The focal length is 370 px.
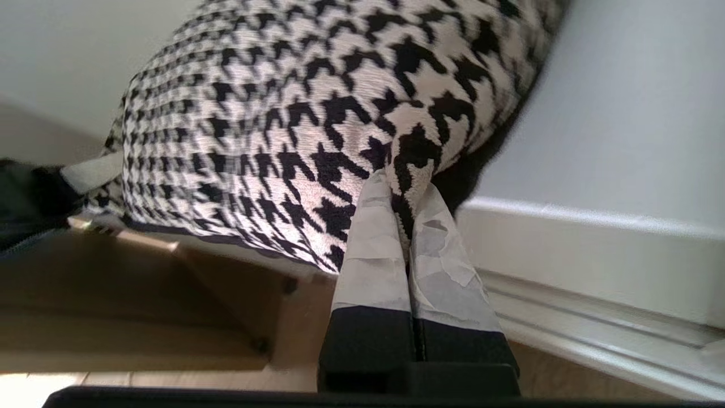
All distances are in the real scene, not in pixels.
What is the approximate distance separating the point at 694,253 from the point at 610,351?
0.183 meters

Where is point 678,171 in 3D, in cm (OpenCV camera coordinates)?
(15.3, -1.6, 17.9)

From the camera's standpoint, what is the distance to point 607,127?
0.663 ft

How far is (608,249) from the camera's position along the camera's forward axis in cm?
56.9

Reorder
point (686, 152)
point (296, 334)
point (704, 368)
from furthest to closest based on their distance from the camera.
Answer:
point (296, 334)
point (704, 368)
point (686, 152)

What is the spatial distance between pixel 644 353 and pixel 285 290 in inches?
32.32

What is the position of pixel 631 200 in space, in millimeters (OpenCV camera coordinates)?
(136, -2, 187)

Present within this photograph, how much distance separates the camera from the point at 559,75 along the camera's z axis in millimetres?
223

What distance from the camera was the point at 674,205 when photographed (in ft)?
0.578

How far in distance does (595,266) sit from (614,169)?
0.458 meters

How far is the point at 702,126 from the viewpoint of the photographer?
17.8cm

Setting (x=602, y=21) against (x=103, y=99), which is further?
(x=103, y=99)

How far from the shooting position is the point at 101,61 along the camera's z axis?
0.498 m

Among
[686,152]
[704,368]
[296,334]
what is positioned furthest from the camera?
[296,334]

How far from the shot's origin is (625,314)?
547 millimetres

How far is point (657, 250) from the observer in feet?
1.747

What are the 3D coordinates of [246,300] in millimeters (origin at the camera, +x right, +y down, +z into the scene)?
(-376, 298, 1143)

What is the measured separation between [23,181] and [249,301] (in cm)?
90.2

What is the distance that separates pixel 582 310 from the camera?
22.80 inches

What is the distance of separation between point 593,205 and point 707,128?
0.198 ft

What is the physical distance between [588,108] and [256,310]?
1.072 m

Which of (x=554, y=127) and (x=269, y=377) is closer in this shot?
(x=554, y=127)

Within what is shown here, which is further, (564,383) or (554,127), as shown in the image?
(564,383)
